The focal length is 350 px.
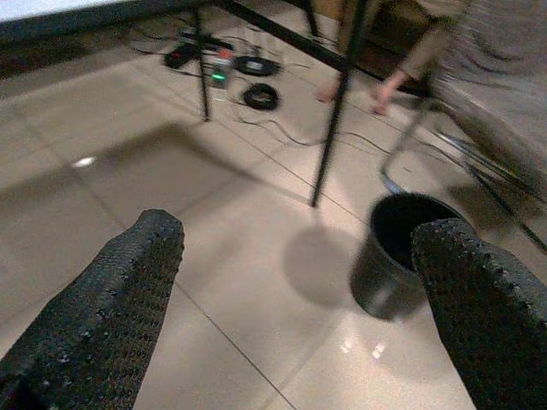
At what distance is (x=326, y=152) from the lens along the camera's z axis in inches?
36.21

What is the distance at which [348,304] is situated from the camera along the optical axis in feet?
2.856

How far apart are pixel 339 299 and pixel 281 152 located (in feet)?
1.870

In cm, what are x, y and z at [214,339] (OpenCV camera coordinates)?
(-13.6, 31.5, 78.5)

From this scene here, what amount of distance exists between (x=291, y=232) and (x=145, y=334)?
92.4 centimetres

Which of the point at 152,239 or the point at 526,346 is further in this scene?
the point at 152,239

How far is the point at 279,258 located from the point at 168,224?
2.815 ft

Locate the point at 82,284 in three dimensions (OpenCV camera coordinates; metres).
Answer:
(-0.037, 0.016, 0.066)

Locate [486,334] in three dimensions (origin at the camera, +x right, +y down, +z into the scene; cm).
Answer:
(4.4, 2.7, 7.1)

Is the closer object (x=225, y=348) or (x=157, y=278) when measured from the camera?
(x=157, y=278)

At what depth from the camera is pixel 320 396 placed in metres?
0.731

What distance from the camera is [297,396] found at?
2.392ft

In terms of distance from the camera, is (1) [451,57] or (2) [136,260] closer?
(2) [136,260]

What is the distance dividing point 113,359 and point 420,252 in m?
0.080

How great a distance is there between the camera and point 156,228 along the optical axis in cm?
8.5

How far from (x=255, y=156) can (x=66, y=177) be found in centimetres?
59.8

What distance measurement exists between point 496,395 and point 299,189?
104.8 centimetres

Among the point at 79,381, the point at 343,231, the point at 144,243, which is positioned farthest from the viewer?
the point at 343,231

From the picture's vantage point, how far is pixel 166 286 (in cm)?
8.9

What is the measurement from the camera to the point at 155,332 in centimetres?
8.3

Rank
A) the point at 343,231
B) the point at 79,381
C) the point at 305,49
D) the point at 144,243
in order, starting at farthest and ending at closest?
the point at 343,231 → the point at 305,49 → the point at 144,243 → the point at 79,381

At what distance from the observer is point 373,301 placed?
82.8 cm

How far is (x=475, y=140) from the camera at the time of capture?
768 millimetres
